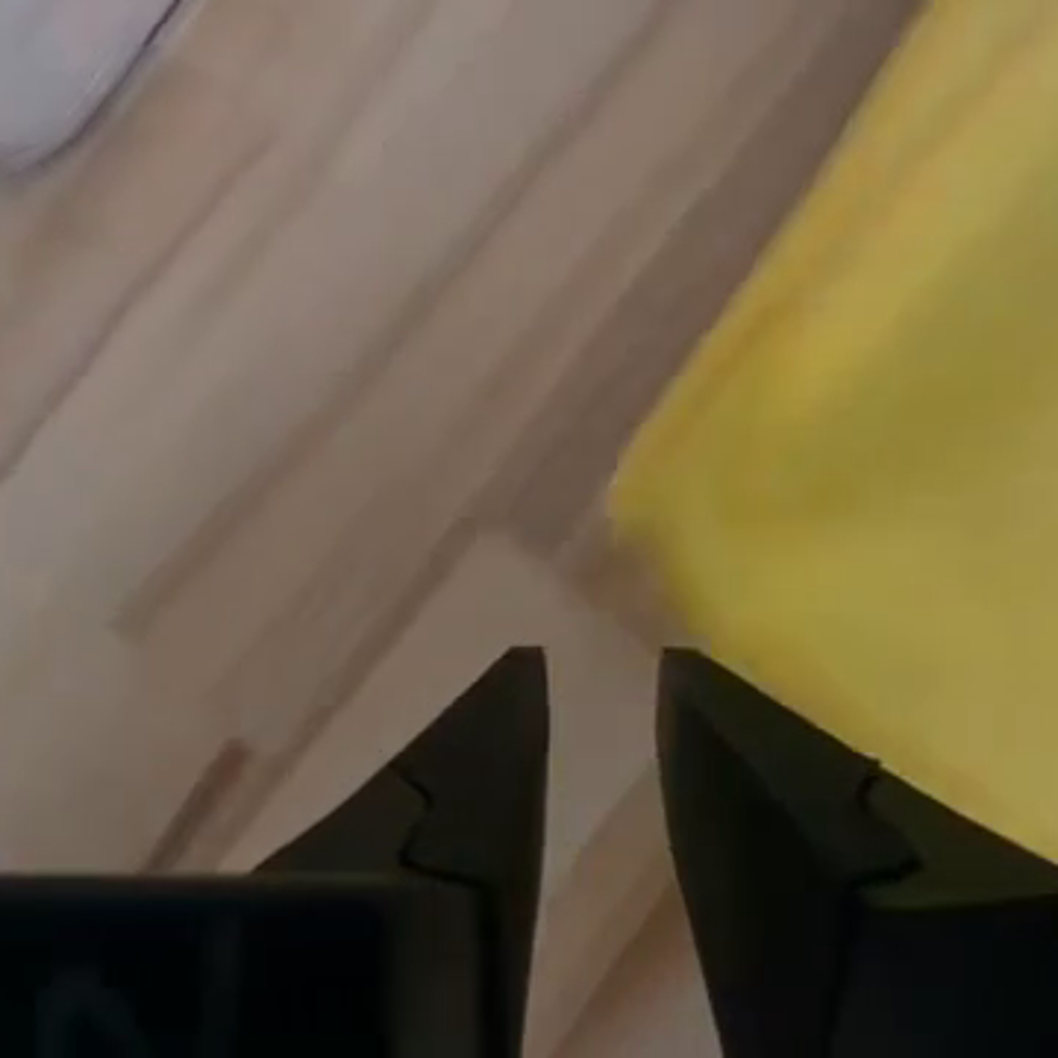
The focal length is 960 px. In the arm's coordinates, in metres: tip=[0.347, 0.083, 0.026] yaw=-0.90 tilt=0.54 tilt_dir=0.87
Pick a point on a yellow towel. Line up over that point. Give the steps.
Yellow towel: pixel (1041, 483)
Where the gripper would land: (625, 704)
Gap right in the picture ≈ 0.059 m
Gap up in the picture ≈ 0.030 m
Picture right, in the arm's axes = (cos(yaw), sin(yaw)) = (cos(-0.90), sin(-0.90)) = (0.622, -0.783)
Picture up, in the arm's axes = (-sin(yaw), cos(yaw)) = (0.783, 0.622)
Move = gap right · picture right + gap up · picture up = 0.059 · (0.622, -0.783) + 0.030 · (0.783, 0.622) = (0.060, -0.028) m
New position = tip + move = (0.347, 0.083) + (0.060, -0.028) = (0.407, 0.055) m
Distance to move = √(0.060² + (-0.028)²) = 0.066 m
Already lined up (within 0.02 m)? 0.066 ≥ 0.02, so no
